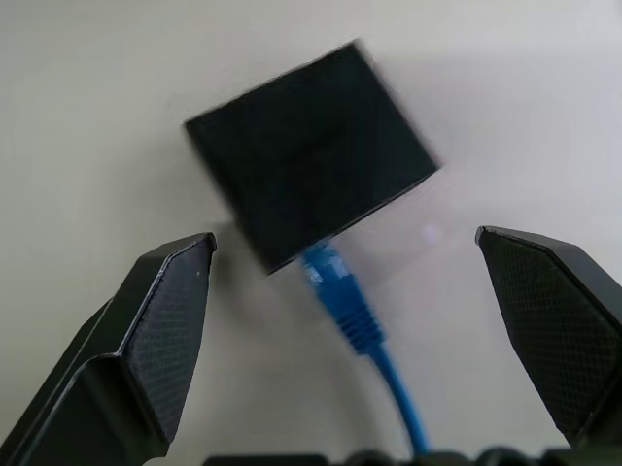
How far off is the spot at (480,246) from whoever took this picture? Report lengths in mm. 102 millimeters or so.
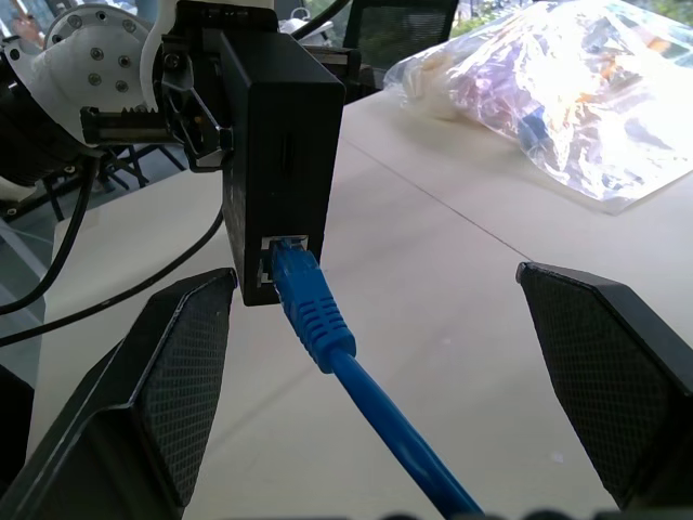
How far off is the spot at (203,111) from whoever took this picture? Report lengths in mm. 122 millimeters or so.
